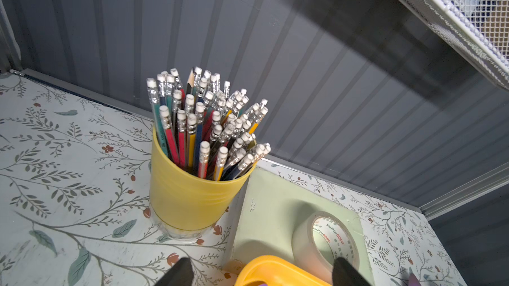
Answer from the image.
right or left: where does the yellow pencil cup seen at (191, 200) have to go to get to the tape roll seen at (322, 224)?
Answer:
Right
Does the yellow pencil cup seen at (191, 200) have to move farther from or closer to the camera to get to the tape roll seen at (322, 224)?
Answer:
Farther
